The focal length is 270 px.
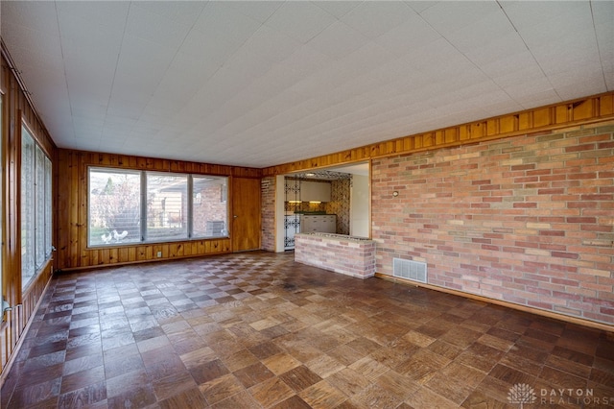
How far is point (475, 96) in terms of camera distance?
2908mm

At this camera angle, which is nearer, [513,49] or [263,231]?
[513,49]

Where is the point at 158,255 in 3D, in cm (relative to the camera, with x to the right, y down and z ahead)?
(-352, 122, 650)

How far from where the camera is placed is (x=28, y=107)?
10.2 feet

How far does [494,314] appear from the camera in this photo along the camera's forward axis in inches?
128

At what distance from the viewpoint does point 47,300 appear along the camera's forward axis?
147 inches

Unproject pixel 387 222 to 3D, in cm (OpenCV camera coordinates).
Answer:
(142, 32, 487)

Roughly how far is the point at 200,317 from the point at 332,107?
2.89m

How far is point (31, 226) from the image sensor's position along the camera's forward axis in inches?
128

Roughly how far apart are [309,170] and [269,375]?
16.5ft

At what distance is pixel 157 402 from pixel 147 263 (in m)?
5.11

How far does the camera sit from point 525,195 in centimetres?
338

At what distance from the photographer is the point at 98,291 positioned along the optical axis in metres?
4.16

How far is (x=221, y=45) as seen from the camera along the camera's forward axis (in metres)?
1.98

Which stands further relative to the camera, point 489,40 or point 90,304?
point 90,304

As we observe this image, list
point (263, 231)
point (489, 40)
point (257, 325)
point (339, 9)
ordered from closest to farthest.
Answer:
point (339, 9)
point (489, 40)
point (257, 325)
point (263, 231)

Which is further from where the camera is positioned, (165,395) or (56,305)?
(56,305)

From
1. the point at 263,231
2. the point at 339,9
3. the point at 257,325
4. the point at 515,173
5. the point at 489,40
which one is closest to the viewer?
the point at 339,9

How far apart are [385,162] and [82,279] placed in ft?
18.8

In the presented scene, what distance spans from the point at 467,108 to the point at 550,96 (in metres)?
0.75

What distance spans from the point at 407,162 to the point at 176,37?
3.76 meters

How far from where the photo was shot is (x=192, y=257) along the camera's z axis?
6.82m

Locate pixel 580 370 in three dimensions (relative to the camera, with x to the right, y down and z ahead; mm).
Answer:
(2140, 1293, 2141)
